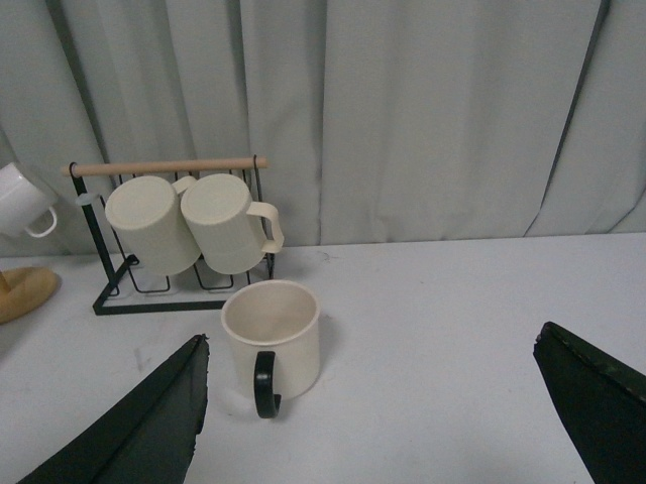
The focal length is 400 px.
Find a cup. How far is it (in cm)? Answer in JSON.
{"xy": [270, 318], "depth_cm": 44.7}
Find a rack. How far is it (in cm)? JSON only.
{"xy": [249, 166], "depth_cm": 47.8}
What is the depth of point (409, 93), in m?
0.498
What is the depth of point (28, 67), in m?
0.459
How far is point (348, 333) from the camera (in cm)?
47.2
